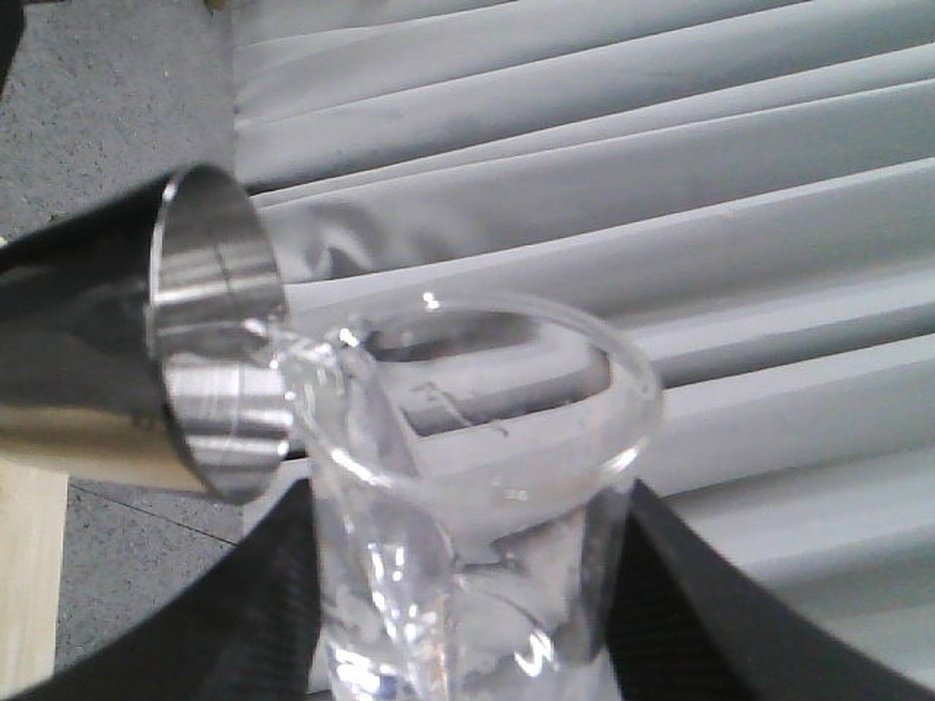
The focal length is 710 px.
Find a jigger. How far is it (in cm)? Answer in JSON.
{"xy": [138, 300], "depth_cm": 7.8}
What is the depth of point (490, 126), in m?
0.758
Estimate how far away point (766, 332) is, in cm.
59.2
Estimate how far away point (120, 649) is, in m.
0.070
